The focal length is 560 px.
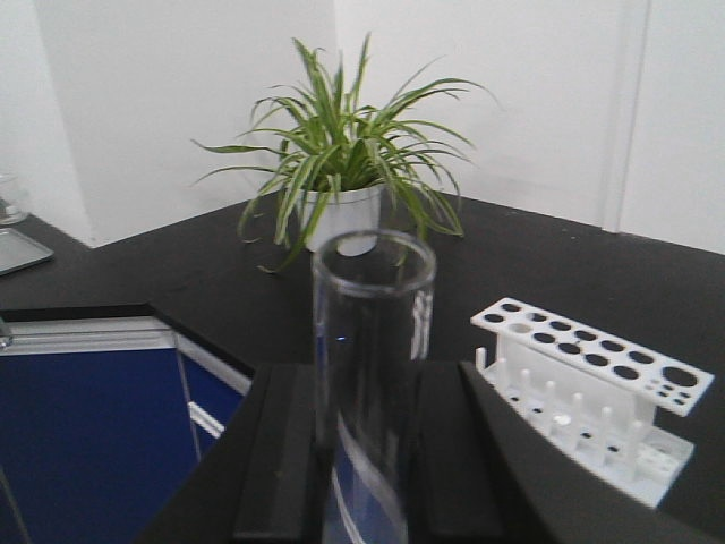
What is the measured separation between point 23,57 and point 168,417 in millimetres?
702

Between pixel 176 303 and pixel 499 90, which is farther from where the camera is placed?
pixel 499 90

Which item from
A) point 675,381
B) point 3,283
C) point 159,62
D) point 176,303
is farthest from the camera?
point 159,62

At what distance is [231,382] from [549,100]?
796mm

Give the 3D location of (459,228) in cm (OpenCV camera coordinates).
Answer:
(19.0, -5.2, 111.0)

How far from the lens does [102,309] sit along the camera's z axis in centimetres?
89.8

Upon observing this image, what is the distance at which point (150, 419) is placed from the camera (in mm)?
1026

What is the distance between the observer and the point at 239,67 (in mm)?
1236

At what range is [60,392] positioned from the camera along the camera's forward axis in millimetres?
983

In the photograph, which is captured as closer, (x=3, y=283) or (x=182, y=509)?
(x=182, y=509)

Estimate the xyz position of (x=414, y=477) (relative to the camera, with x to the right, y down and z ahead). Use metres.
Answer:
(0.008, 0.036, 0.091)

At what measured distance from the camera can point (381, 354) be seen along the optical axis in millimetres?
95

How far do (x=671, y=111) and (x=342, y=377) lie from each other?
105.5 centimetres

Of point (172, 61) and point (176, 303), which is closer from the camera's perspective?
point (176, 303)

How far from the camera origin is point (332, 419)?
9.8 centimetres

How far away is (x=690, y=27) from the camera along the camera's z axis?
0.911 metres

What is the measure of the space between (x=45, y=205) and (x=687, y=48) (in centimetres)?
126.6

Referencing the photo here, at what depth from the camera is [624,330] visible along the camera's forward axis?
77.4 centimetres

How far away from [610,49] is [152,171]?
2.959 ft

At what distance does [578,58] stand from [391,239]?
1072 millimetres

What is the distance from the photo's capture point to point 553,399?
1.946 feet

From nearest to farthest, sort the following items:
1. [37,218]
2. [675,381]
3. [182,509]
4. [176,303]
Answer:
[182,509]
[675,381]
[176,303]
[37,218]

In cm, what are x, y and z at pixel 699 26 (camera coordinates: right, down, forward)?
(53.7, -36.5, 90.1)
